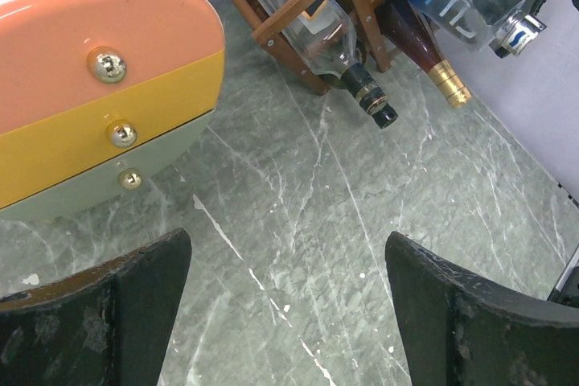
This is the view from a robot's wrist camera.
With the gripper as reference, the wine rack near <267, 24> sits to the left.
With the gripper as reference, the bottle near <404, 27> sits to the right.
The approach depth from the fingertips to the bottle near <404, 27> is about 389 millimeters.
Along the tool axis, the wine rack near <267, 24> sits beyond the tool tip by 270 millimeters.
